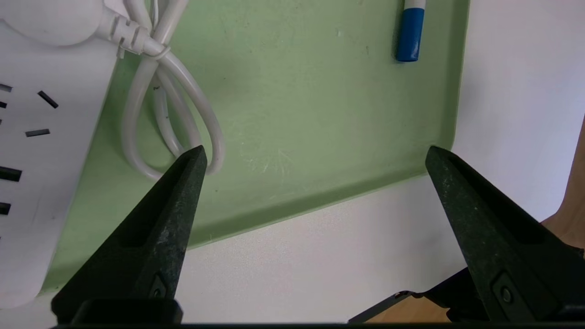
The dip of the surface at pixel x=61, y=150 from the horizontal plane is 2 deg.
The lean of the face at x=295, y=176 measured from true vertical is 89 deg.
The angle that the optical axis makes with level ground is 55 deg.
